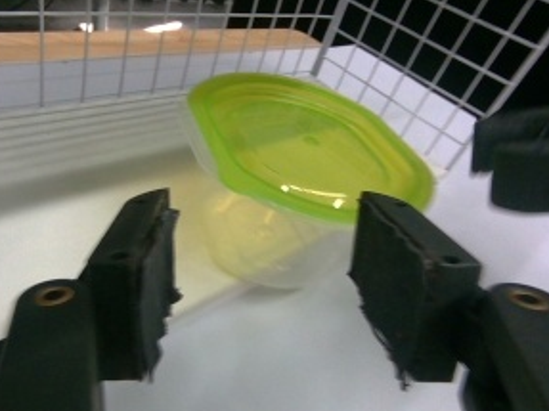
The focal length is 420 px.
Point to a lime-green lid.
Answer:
(297, 186)

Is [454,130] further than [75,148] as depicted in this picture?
Yes

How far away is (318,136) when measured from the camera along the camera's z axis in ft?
0.586

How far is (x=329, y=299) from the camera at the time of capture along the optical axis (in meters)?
0.220

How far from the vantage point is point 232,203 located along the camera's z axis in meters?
0.219

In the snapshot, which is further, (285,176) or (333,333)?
(333,333)

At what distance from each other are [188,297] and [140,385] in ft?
0.126

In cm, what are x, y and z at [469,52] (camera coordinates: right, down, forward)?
(29.6, -23.4, 67.5)

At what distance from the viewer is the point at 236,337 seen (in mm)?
182

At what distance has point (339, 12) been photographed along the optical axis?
36.9cm

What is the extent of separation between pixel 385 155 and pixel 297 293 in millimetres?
81

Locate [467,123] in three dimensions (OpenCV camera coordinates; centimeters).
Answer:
(20.4, -8.8, 47.0)

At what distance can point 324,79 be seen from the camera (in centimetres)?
41.7

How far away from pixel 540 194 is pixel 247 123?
0.349 feet

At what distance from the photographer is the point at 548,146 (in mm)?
147

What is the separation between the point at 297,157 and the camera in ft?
0.542

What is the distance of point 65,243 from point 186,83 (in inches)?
7.19

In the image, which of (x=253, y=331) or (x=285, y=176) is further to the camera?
(x=253, y=331)
